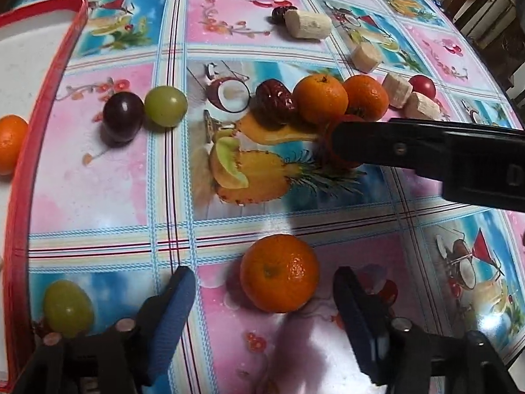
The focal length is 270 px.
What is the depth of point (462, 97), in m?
0.260
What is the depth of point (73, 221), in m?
0.120
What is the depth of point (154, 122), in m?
0.152
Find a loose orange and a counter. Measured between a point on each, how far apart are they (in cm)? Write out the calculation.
Loose orange: at (279, 272), depth ≈ 10.7 cm
Counter: at (114, 175), depth ≈ 13.5 cm
Gap across the image ≈ 10.0 cm
Depth gap = 13.5 − 10.7 = 2.8 cm
Distance = √(gap across the image² + depth gap²) = √(10.0² + 2.8²) = 10.4 cm
